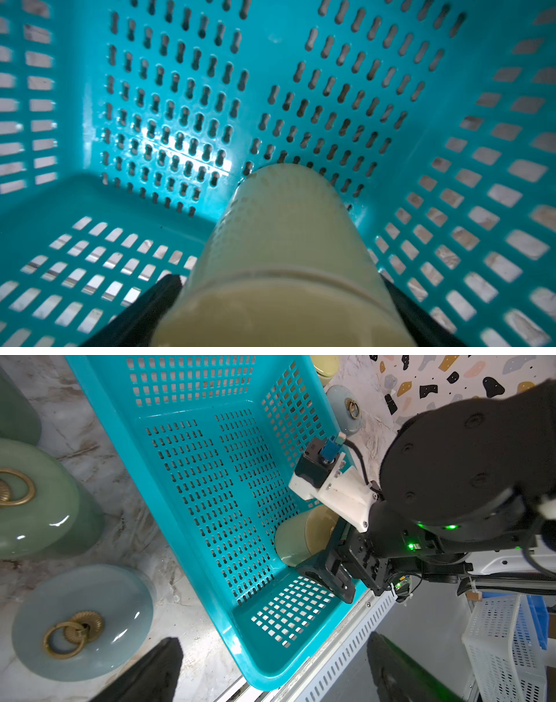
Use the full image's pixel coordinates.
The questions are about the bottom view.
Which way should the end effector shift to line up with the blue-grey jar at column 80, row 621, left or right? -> left
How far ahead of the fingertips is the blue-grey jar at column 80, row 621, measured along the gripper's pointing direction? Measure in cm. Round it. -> 3
